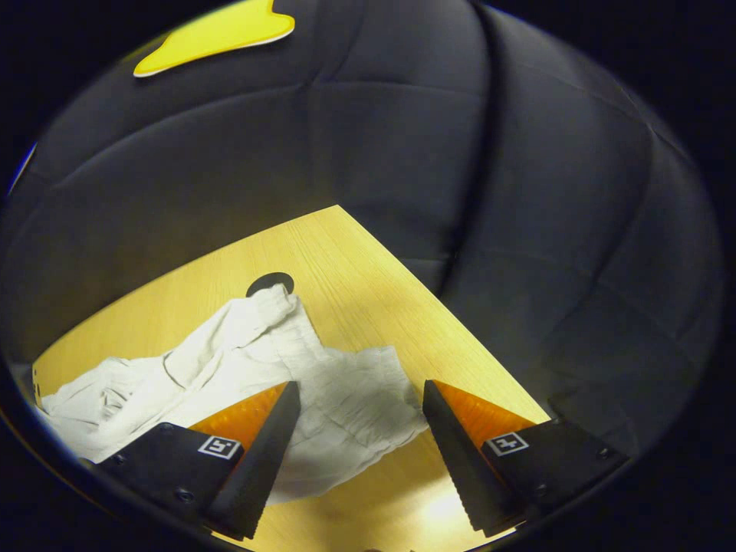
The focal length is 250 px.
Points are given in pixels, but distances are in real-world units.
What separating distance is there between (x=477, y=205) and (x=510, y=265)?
14.1cm

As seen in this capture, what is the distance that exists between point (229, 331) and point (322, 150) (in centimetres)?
26.5

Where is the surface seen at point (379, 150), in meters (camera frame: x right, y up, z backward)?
(0.019, 0.203, -0.308)

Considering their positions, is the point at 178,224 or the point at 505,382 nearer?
the point at 505,382

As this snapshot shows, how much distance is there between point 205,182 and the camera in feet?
0.74

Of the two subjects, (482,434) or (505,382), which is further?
(505,382)

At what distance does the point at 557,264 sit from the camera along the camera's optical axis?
337mm

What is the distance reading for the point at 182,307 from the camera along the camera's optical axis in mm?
230

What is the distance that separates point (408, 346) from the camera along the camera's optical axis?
187mm

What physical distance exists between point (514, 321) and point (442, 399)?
1.498 ft

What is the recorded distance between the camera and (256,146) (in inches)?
9.00

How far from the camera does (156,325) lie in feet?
0.69

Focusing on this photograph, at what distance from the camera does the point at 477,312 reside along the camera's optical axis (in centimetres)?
51.2

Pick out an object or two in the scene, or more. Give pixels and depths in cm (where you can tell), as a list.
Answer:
- trousers (349,399)
- table (356,261): 26.9 cm

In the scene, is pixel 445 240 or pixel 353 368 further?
pixel 445 240

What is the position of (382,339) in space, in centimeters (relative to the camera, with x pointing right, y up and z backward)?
(1.3, -5.8, -19.4)

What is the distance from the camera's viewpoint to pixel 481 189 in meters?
0.36

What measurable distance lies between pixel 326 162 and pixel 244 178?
112 mm
